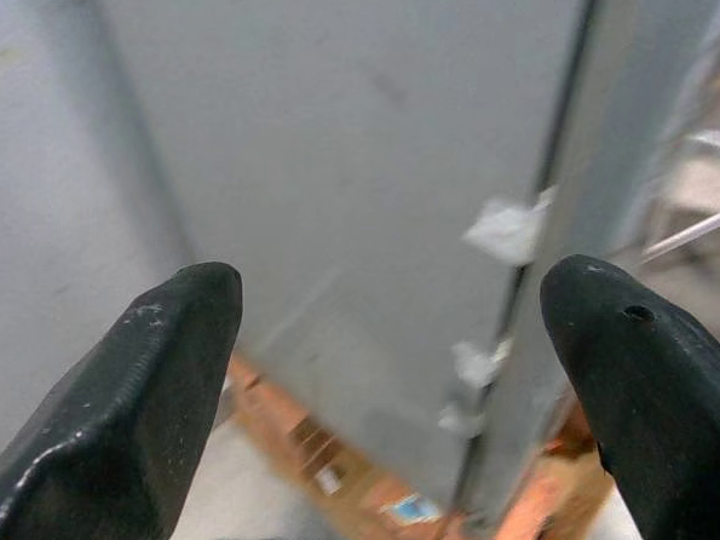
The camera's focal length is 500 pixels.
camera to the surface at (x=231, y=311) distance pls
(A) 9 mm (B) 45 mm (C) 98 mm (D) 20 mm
(C) 98 mm
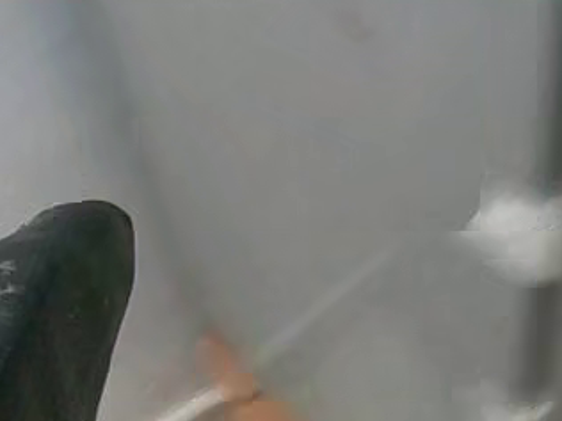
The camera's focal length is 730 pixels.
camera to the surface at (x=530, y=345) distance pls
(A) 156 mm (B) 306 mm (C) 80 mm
(B) 306 mm
